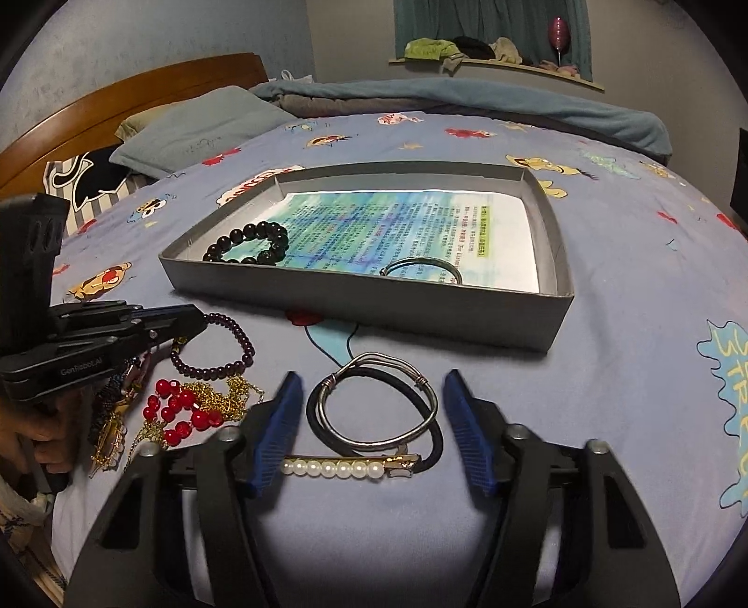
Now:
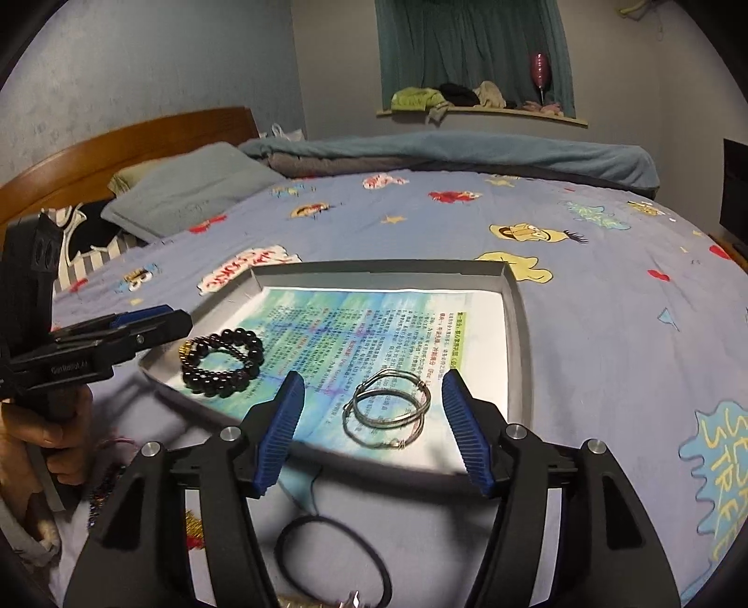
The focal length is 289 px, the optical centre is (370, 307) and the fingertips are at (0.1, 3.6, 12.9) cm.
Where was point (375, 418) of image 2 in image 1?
[411, 279]
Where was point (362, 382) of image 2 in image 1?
[394, 256]
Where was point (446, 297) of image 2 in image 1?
[469, 195]
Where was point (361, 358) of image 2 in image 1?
[392, 236]
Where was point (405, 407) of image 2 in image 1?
[440, 272]
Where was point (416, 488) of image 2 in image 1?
[461, 335]
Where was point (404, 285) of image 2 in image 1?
[428, 185]
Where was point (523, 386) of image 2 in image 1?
[553, 250]
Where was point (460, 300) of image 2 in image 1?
[483, 198]
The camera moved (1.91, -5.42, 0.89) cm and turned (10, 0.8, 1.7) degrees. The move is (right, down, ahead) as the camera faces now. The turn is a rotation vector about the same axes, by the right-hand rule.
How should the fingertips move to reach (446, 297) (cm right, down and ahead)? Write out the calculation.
Match in image 1: (469, 195)
Lens distortion: too large to triangulate
Depth by eye ≈ 25.5 cm
Right of the camera ≈ 6.9 cm
Down from the camera ≈ -0.9 cm
Offset = (right, down, depth) − fingertips = (6.9, -0.9, 25.5) − (0.1, 3.6, 12.9) = (6.8, -4.5, 12.6) cm
Between the fingers? no
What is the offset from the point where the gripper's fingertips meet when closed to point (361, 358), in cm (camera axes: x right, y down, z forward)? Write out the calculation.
Match in image 1: (392, 236)
Lens distortion: small
Corrected for the turn = (392, 236) rotated by (-10, -0.8, -1.7) degrees = (386, 287)
Parallax in y = 287 − 358 = -71 px
Pixels from centre = 287 − 307 = -20 px
Depth = (focal length × move down − pixels from centre × move ahead) ÷ parallax = (289 × (-5.42) − (-20) × 0.89) ÷ (-71) = (-1566.38 − (-17.8)) ÷ (-71) = -1548.58 ÷ (-71) = 21.8 cm
Right of the camera = (x − centre x) × depth ÷ focal length = (361 − 370) × 21.8 ÷ 289 = -0.7 cm
Down from the camera = (y − centre y) × depth ÷ focal length = (358 − 307) × 21.8 ÷ 289 = 3.8 cm
Offset = (right, down, depth) − fingertips = (-0.7, 3.8, 21.8) − (0.1, 3.6, 12.9) = (-0.8, 0.2, 8.9) cm
Between the fingers? no
